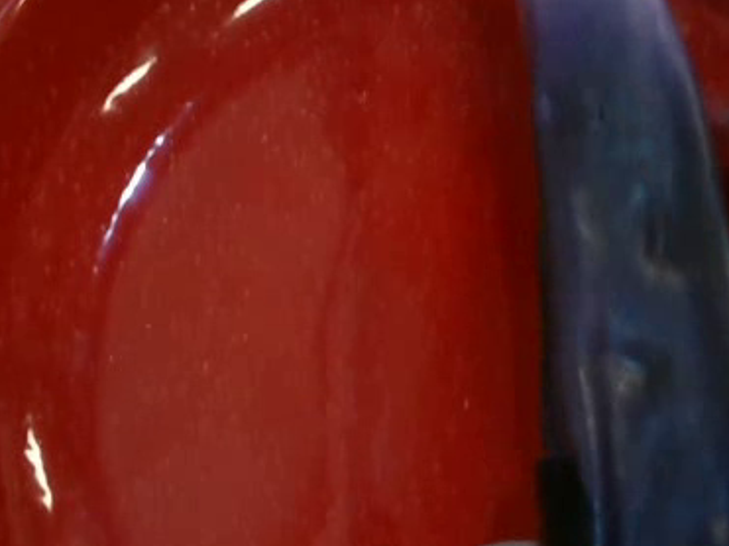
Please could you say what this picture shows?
It shows a blurry close-up of a glossy red plate or dish, with a long, dark bluish, bumpy object along the right side.
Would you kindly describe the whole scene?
A shiny red surface with a curved rim, which looks like a plate or shallow dish, fills most of the view, with bright reflections along its left side. On the right, a long, dark bluish object with a bumpy, slightly shiny surface runs from the top to the bottom of the picture. The image is a blurry close-up.
Would you say the spot at pixel <350, 462> lies more than 150 mm from where the camera is? True or false?
True
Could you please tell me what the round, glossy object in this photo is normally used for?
It looks like a plate or shallow dish, which is normally used for holding and serving food.
Of the red plate located at <219, 364> and the point located at <639, 364>, which sits deeper in the scene?
The red plate
